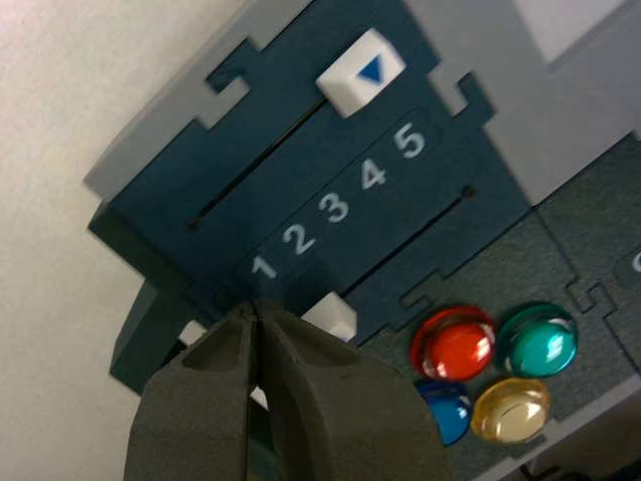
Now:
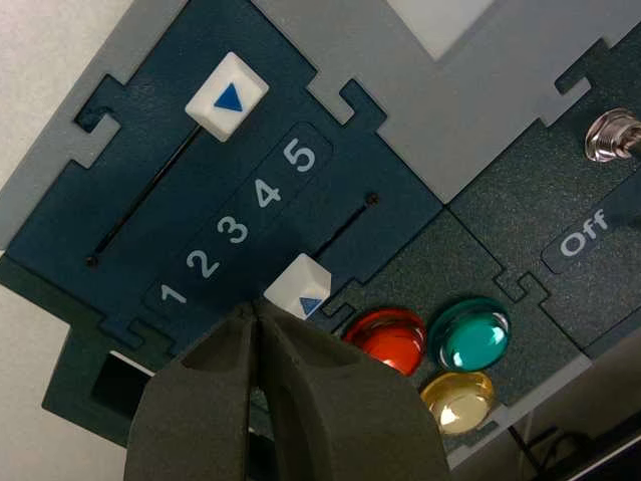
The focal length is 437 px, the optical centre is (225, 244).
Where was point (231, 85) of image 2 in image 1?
[376, 57]
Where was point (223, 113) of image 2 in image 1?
[364, 84]
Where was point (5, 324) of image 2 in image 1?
[46, 299]
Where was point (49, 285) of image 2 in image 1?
[145, 245]
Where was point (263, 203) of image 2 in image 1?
[367, 184]
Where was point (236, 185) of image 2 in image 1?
[345, 163]
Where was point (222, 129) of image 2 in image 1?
[358, 100]
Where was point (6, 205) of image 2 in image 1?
[122, 157]
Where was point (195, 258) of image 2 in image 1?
[292, 233]
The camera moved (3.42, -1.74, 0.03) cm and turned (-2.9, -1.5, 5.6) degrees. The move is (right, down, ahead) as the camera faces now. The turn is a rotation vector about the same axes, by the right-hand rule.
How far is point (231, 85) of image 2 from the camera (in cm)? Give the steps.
Match in image 1: (376, 57)
Lens distortion: small
Without the rotation = (376, 57) rotated by (2.9, 1.5, -5.6) degrees = (372, 13)
Shift in x = 372 − 231 = 141 px
Pixels from centre = 372 − 225 = 147 px
Depth = (focal length × move right − pixels from centre × move ahead) / shift = (437 × 3.42 − 147 × 0.03) / 141 = (1494.54 − 4.41) / 141 = 1490.13 / 141 = 10.6 cm
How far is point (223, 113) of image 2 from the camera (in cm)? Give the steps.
Match in image 1: (364, 84)
Lens distortion: small
Without the rotation = (364, 84) rotated by (2.9, 1.5, -5.6) degrees = (362, 43)
Shift in x = 362 − 223 = 139 px
Pixels from centre = 362 − 225 = 137 px
Depth = (focal length × move right − pixels from centre × move ahead) / shift = (437 × 3.42 − 137 × 0.03) / 139 = (1494.54 − 4.11) / 139 = 1490.43 / 139 = 10.7 cm
